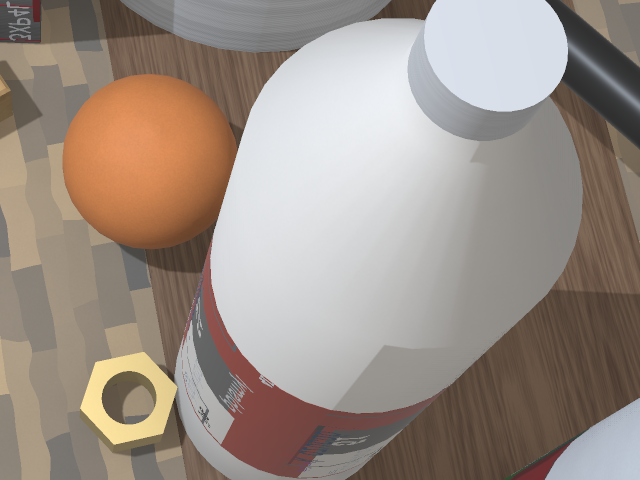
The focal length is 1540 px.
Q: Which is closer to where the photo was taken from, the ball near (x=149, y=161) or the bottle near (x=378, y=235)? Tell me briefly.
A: the bottle
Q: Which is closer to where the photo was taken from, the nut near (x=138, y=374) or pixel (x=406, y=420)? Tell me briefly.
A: pixel (x=406, y=420)
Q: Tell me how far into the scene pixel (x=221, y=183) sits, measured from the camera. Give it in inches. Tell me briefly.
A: Around 23 in.
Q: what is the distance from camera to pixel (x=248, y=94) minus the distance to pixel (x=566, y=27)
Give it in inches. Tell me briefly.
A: Pixel (x=248, y=94) is 4 in farther back.
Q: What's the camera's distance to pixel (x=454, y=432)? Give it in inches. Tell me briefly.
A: It's roughly 24 in from the lens.
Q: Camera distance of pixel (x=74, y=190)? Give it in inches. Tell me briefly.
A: It's about 22 in away.
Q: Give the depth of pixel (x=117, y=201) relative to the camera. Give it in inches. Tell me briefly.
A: Approximately 22 in.
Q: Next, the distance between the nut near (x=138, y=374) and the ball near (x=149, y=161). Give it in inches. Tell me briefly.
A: I'd say 3 in.
